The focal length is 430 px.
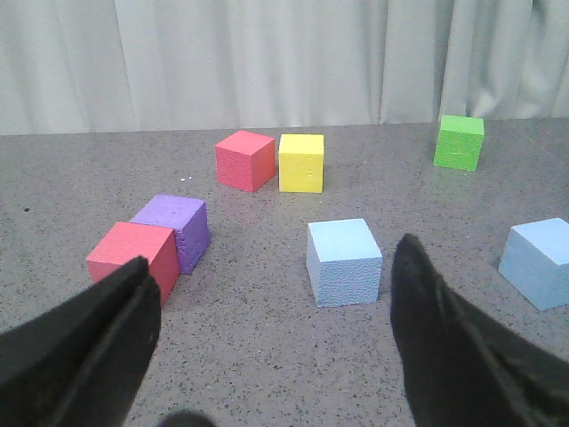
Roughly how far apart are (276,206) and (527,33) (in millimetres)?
541

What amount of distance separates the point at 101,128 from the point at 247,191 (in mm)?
346

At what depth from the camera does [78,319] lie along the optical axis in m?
0.08

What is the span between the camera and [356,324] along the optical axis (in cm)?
40.8

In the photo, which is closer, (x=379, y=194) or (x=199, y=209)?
(x=199, y=209)

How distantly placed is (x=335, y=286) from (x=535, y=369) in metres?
0.35

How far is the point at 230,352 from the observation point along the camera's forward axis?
38.2 cm

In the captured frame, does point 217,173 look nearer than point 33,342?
No

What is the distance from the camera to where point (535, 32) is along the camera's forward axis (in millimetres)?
757

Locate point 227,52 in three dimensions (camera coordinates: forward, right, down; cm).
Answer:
(73.2, -9.7, -23.6)

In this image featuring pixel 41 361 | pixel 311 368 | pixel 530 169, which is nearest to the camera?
pixel 41 361

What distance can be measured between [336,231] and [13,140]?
63.0 cm

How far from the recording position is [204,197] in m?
0.60

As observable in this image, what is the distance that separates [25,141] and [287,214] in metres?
0.50

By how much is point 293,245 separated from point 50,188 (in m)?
0.37

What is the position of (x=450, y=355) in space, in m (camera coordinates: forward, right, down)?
(0.085, 0.032, 0.031)

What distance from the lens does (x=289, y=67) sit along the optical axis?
750mm

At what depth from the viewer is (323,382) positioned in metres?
0.36

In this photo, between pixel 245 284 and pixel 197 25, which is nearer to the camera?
pixel 245 284

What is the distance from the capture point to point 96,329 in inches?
3.20

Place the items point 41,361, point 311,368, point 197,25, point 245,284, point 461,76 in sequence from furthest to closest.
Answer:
point 461,76 > point 197,25 > point 245,284 > point 311,368 > point 41,361

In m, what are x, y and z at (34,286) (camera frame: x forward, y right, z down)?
(0.453, -0.259, 0.096)

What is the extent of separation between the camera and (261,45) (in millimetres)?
729
